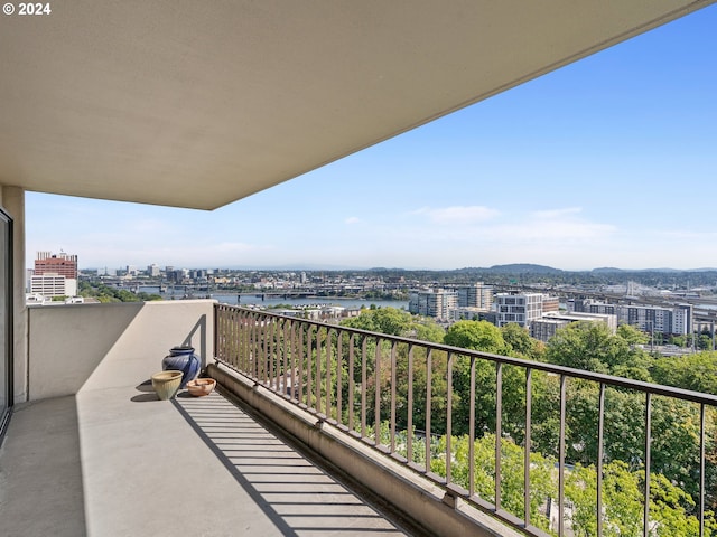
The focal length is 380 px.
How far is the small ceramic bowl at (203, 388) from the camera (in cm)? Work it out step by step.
Opposite edges: (186, 386), (216, 384)
Physical span ≈ 32.7 cm
Span in the image = sqrt((216 - 186)^2 + (386 - 384)^2) = 30 px
Depth = focal length * physical span / span in the image = 380 * 32.7 / 30 = 414.2 cm
